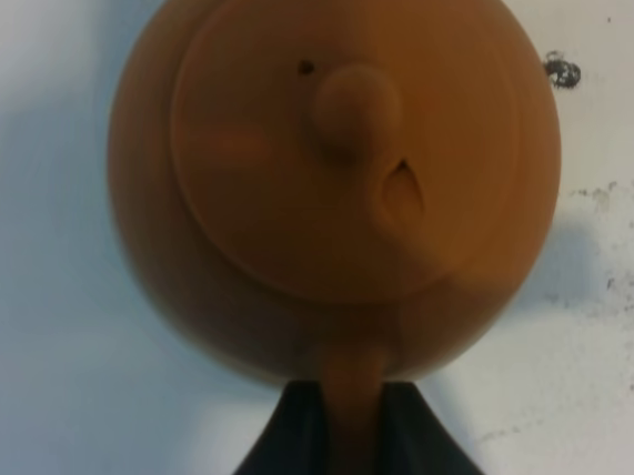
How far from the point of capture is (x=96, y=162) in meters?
0.176

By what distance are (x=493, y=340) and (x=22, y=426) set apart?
125 millimetres

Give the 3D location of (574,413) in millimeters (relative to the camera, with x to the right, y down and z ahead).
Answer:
(68, 47, 179)

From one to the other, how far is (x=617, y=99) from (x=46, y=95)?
5.80 inches

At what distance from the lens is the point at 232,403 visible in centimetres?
17.9

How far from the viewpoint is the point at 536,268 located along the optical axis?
177mm

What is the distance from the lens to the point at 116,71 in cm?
17.5

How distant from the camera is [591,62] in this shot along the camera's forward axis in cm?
17.5

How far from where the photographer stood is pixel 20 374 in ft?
0.587

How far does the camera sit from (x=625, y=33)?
175 mm

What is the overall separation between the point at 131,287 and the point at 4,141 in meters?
0.049

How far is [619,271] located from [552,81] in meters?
0.053

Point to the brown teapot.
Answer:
(332,171)

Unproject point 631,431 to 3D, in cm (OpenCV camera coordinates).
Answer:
(8.3, 5.1, 17.9)

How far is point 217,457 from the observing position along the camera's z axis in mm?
180
